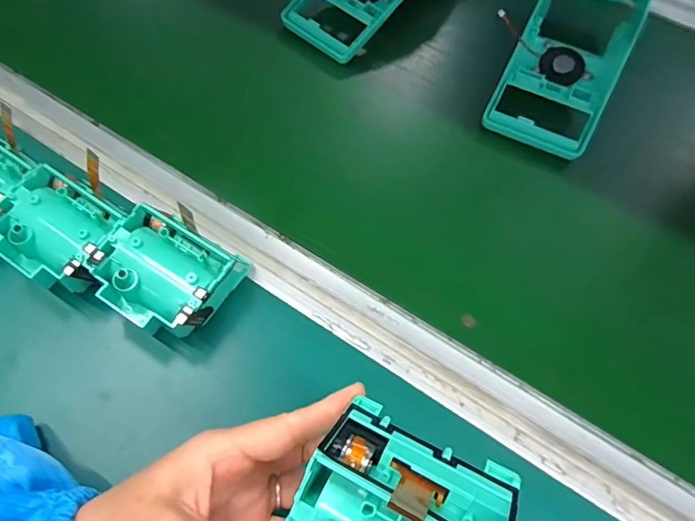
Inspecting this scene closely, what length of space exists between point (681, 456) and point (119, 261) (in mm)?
760

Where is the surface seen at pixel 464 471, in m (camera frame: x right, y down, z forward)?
(0.044, 0.083, 0.201)

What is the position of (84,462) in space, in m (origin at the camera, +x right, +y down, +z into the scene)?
(-0.159, 0.122, 0.276)

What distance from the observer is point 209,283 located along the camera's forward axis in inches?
11.20

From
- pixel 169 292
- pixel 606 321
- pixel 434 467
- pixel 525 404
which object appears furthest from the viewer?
pixel 606 321

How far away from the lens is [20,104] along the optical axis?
14.59 inches

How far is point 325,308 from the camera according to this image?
32.9 centimetres

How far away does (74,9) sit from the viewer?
1434 millimetres

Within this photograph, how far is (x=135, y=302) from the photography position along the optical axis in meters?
0.296

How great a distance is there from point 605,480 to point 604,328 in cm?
55.1

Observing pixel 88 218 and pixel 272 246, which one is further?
pixel 272 246

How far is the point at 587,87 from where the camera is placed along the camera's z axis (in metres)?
0.436

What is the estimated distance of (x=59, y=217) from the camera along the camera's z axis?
29.2 cm

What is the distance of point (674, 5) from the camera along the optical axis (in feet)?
1.845

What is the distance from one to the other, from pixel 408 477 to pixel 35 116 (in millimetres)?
377

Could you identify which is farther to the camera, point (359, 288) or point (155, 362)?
point (359, 288)

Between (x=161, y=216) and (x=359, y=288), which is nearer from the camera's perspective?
(x=161, y=216)

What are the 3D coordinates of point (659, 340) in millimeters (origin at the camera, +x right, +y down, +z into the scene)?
(429, 115, 763)

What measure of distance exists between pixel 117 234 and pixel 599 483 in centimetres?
31.8

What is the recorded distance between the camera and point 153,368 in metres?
0.302

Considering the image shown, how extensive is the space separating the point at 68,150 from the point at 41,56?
1.291 metres

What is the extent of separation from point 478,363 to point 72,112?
0.358 m

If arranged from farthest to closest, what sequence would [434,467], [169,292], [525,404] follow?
[525,404] > [169,292] > [434,467]
